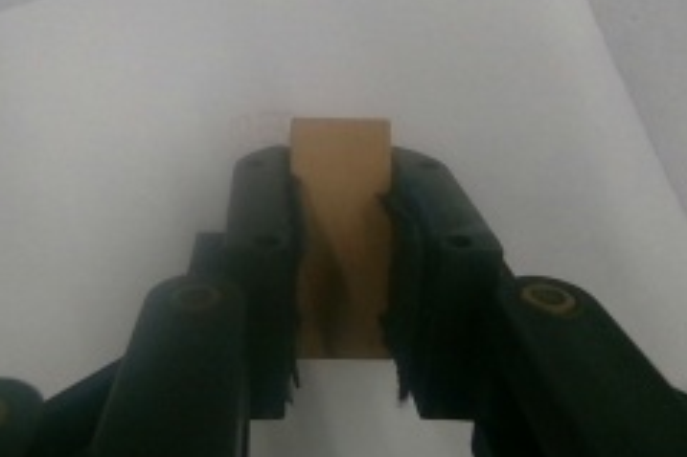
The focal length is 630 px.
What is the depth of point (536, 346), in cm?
6.3
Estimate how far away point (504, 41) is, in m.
0.122
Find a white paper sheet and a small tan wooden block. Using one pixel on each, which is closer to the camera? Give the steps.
White paper sheet: pixel (27, 136), depth ~ 11.3 cm
Small tan wooden block: pixel (340, 148), depth ~ 9.2 cm
Depths: 9.2 < 11.3
Answer: small tan wooden block
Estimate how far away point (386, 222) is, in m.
0.091
